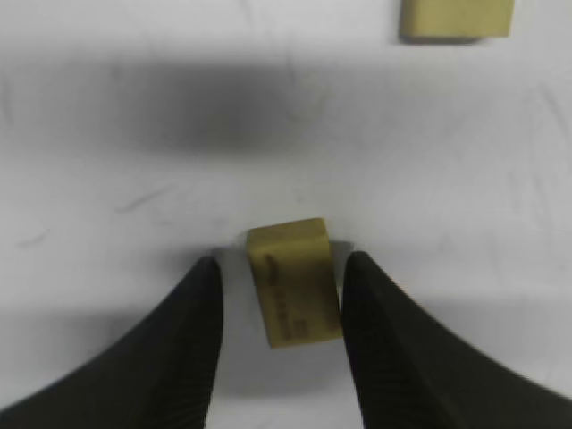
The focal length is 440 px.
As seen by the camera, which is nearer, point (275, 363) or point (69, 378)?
point (69, 378)

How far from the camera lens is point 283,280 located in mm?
111

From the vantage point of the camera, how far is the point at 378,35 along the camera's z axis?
0.099 metres

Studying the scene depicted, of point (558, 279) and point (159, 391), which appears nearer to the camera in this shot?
point (159, 391)

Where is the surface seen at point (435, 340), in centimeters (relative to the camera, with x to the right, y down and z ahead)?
(2.6, 2.5, 7.8)

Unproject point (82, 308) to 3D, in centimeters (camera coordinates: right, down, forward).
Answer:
(-5.8, 3.1, 12.6)

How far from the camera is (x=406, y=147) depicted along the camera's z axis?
10.9 cm

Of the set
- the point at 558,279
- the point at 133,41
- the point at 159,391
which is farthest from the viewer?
the point at 558,279

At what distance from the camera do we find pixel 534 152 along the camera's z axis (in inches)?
4.32

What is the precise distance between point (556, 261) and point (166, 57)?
0.376ft

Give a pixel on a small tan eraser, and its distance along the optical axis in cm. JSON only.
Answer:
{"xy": [294, 281], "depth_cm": 11.2}

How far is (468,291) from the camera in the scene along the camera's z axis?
12.5 centimetres

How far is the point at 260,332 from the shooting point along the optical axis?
13.0cm

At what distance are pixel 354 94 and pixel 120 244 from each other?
7.2 cm

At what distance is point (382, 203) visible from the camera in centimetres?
11.4

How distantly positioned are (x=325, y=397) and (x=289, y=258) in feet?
0.189

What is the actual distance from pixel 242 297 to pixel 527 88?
90mm

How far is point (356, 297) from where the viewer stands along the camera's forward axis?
104 mm
